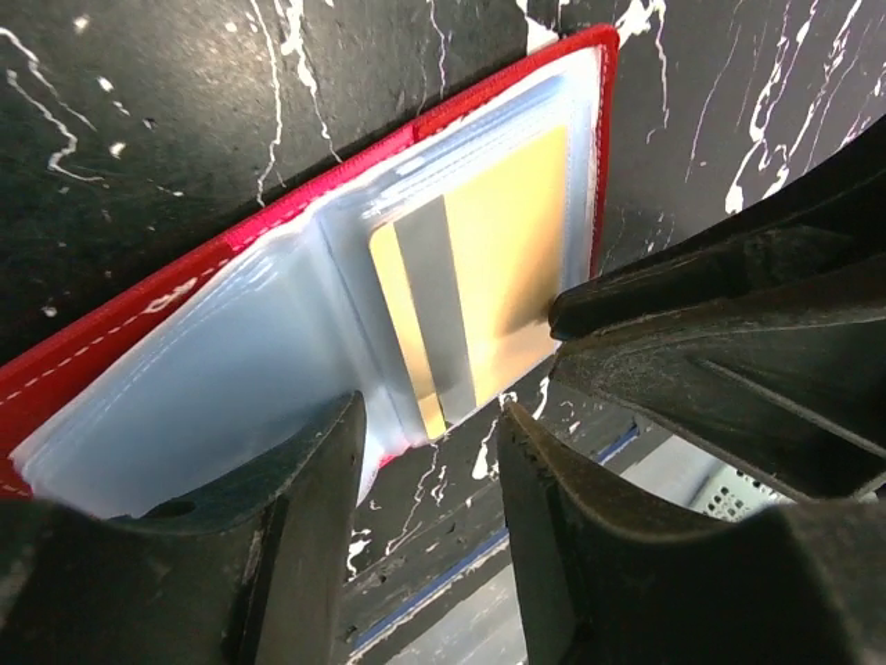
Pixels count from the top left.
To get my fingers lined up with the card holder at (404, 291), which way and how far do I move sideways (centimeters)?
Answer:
Left: 0.5 cm.
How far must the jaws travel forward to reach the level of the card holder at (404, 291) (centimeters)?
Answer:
0.8 cm.
